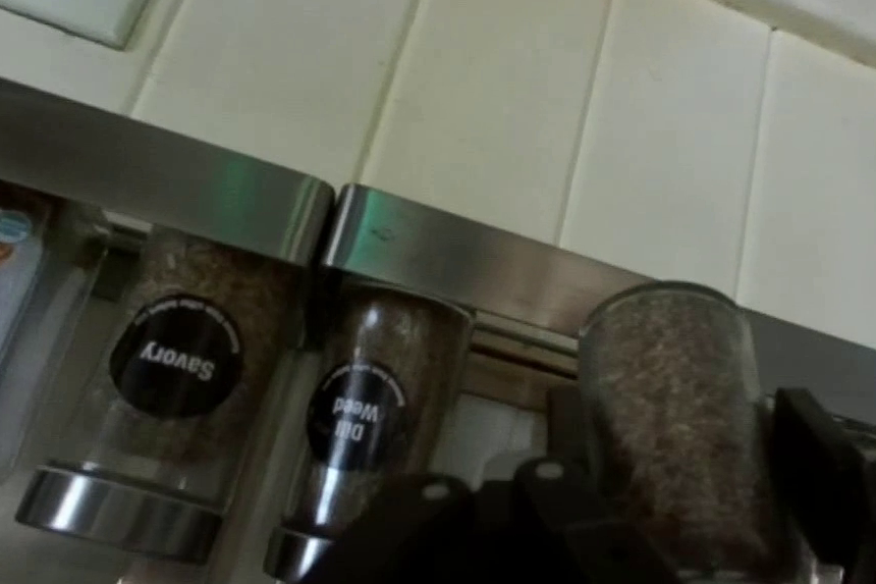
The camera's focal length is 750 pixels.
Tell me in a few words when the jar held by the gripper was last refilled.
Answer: Can't tell from the photo.
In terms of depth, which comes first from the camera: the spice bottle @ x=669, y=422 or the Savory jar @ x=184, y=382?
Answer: the spice bottle
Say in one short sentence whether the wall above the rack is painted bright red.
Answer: No, the wall is a pale cream color.
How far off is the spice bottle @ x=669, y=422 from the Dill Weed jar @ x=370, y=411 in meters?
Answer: 0.097m
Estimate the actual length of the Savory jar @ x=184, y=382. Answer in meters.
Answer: 0.076m
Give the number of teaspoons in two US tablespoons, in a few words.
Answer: Six teaspoons.
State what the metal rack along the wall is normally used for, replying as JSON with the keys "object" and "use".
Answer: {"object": "metal rack", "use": "storing spice jars"}
